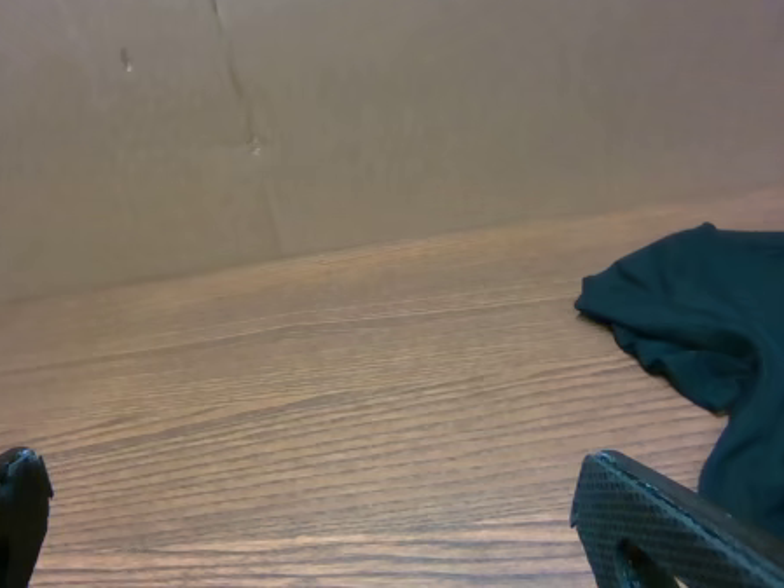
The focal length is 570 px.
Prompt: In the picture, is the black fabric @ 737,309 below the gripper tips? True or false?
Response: False.

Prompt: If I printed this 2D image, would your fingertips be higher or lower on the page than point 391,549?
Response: The fingertips are higher in the 2D image.

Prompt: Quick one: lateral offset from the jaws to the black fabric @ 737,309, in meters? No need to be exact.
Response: To line the gripper up with the black fabric @ 737,309, it needs to move 0.28 meters to the right.

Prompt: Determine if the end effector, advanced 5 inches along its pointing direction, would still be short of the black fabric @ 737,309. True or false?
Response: True.

